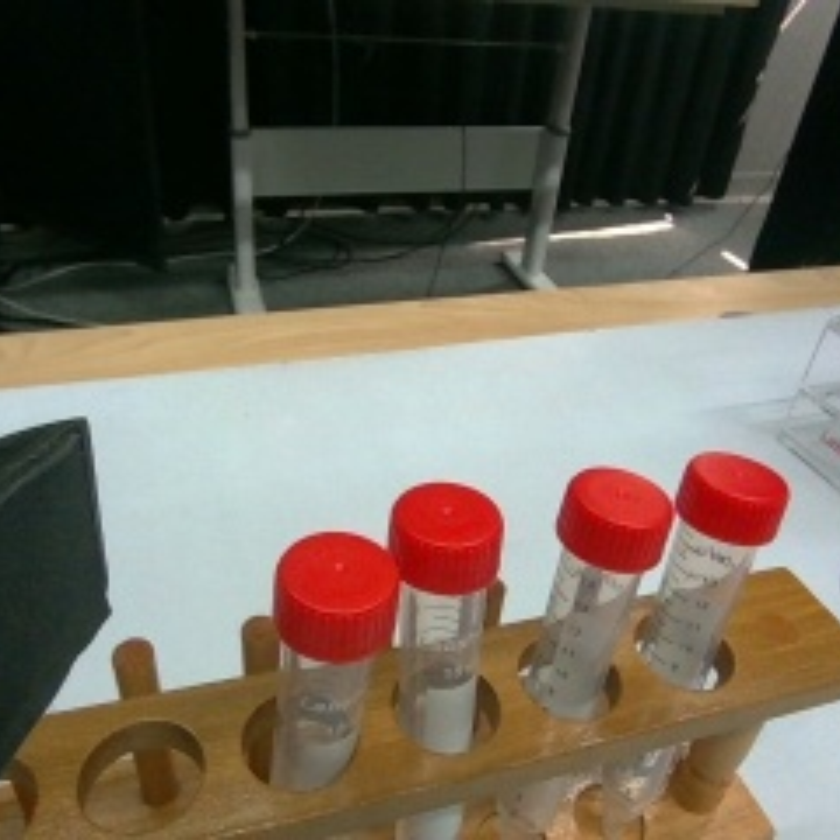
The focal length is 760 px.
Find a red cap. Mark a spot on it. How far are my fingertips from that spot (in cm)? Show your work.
Where the fingertips would meet: pixel (467, 472), depth ~ 11.4 cm
Red cap: pixel (337, 568), depth ~ 12.6 cm
Ahead = object depth - fingertip depth = 12.6 - 11.4 = 1.2 cm
Right of the fingertips ~ -2.0 cm
Down from the fingertips ~ 1.7 cm
Straight-line distance = sqrt(ahead**2 + right**2 + down**2) = sqrt(1.2**2 + (-2.0)**2 + 1.7**2) = 2.9 cm
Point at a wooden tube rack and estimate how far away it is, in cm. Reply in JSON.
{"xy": [796, 666], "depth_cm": 17.5}
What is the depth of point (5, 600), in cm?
6.8
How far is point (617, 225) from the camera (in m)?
2.411
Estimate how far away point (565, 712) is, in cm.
16.5
